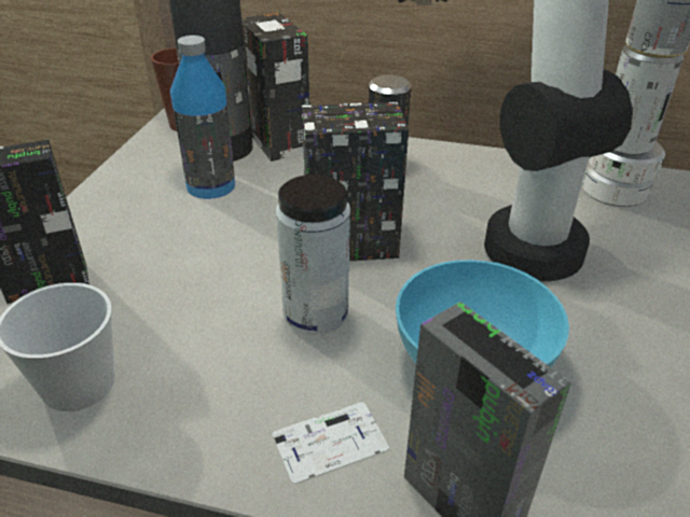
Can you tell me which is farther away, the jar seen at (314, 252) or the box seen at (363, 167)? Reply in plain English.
The more distant is the box.
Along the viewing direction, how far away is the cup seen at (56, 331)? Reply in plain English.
It's 59.2 cm away.
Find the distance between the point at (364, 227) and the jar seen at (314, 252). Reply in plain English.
~14.8 cm
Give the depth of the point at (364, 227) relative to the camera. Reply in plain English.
It's about 71.2 cm away.
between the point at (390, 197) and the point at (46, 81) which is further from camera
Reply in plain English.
The point at (46, 81) is deeper.
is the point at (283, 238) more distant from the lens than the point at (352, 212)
No
